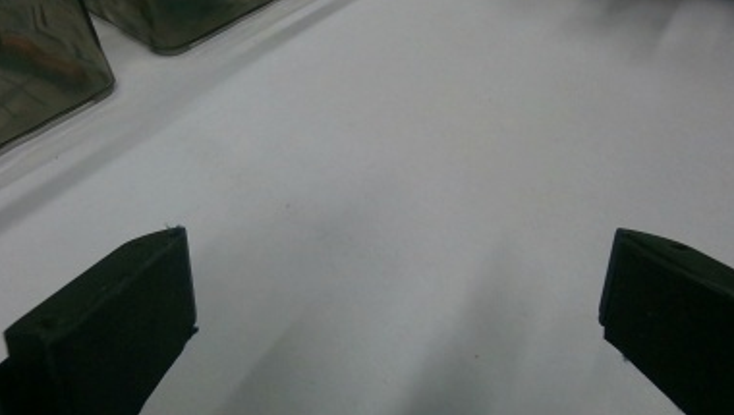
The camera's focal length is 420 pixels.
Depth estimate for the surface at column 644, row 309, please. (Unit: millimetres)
About 75mm.

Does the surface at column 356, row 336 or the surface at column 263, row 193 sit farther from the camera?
The surface at column 263, row 193.

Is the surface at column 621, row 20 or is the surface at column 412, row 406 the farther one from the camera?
The surface at column 621, row 20.

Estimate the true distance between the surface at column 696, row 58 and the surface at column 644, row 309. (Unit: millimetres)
About 258mm.

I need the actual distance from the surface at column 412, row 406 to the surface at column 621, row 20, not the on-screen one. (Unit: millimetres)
About 284mm.

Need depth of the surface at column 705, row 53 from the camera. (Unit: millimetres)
About 262mm.

